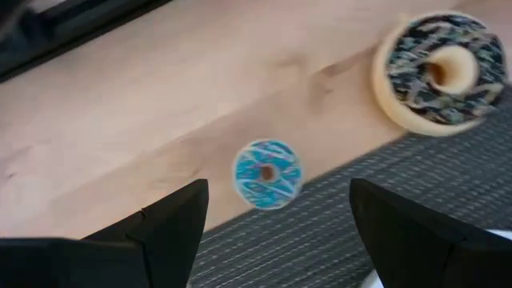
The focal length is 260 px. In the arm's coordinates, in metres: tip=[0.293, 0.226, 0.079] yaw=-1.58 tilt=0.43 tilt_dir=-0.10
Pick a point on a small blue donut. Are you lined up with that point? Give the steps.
Small blue donut: at (268, 174)
Spot straight below the gripper: (269, 182)
Offset right in the image: about -0.001 m
Offset up in the image: about 0.006 m
Image right, in the arm's axes = (cos(yaw), sin(yaw)) = (cos(-1.58), sin(-1.58)) = (-0.009, -1.000)
Image up, in the arm's axes = (-sin(yaw), cos(yaw)) = (1.000, -0.009)
Move = offset right * image right + offset up * image up = -0.001 * (-0.009, -1.000) + 0.006 * (1.000, -0.009) = (0.006, 0.001) m
New position = tip + move = (0.293, 0.226) + (0.006, 0.001) = (0.299, 0.227) m
Distance to move = sqrt(0.006^2 + 0.001^2) = 0.006 m
Lined up (within 0.02 m)? 0.006 < 0.02, so yes
